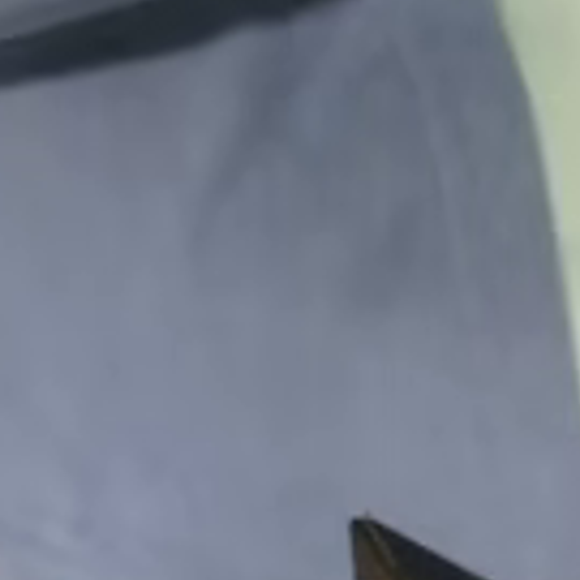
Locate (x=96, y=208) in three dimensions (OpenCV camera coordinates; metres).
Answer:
(-0.053, -0.023, 0.267)

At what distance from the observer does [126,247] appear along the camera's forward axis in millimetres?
266

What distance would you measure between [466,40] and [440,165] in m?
0.026

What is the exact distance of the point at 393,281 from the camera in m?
0.231

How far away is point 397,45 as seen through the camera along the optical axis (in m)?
0.217

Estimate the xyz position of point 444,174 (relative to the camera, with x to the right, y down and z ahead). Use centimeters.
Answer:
(3.3, -2.5, 22.0)

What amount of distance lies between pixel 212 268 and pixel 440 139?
2.67 inches

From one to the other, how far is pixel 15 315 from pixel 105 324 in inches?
1.39

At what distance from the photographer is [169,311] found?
0.264 meters

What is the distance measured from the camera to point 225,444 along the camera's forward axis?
266mm

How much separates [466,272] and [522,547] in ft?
0.216

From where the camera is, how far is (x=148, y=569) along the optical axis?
0.294 metres

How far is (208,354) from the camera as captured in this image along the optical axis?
0.262 m

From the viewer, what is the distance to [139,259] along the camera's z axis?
26.5cm

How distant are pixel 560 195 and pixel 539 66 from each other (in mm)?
26

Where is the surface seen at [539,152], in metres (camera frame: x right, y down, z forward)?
(0.050, -0.027, 0.210)

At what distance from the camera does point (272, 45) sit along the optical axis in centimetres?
23.1

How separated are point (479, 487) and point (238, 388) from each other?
0.215 ft
